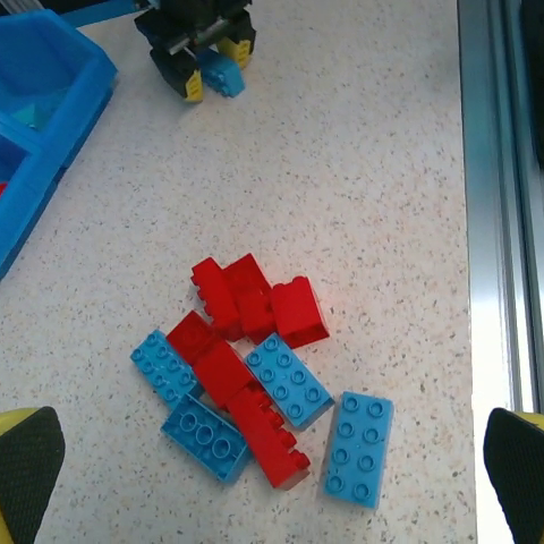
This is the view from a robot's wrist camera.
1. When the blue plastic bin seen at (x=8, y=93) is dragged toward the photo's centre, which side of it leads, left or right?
right
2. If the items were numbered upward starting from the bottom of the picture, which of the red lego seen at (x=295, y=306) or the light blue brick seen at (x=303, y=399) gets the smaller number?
the light blue brick
